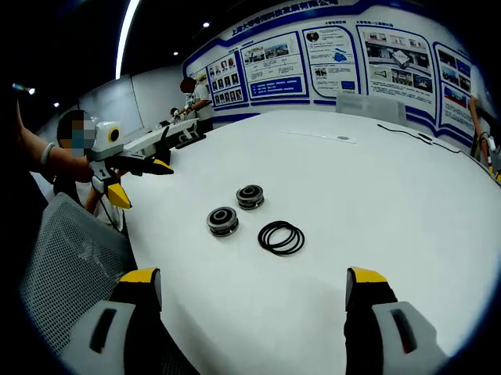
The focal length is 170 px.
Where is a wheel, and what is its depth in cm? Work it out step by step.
Location: (223, 221)
Opposite edges: (208, 226), (237, 217)
Size in pixels = √((237 − 208)² + (226 − 217)²) = 30 px
Real size ≈ 3.8 cm
Distance from the camera = focal length × real size / size in pixels = 170 × 3.8 / 30 = 21.5 cm
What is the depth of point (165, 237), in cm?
22.3
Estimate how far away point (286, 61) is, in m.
1.75
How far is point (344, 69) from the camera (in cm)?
135.4
